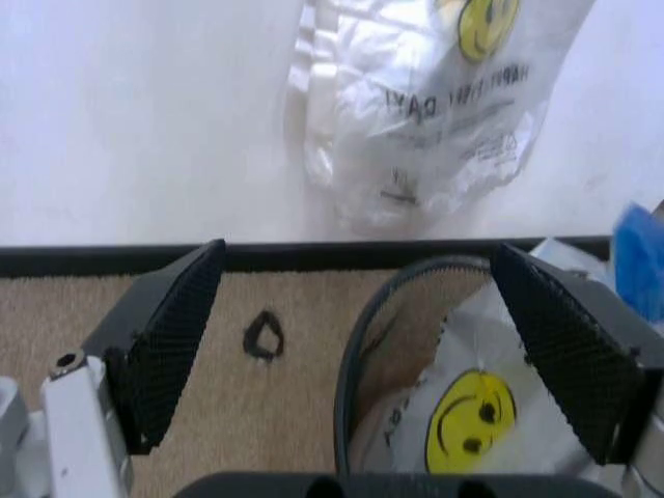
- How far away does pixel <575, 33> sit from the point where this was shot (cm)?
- About 39.7 cm
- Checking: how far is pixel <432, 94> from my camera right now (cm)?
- About 32.2 cm
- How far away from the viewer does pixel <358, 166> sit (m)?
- About 0.357 m
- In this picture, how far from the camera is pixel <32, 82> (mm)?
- About 360 mm
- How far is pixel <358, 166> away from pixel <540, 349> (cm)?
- About 27.6 cm
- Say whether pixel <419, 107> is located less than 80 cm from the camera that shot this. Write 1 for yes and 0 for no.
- 1
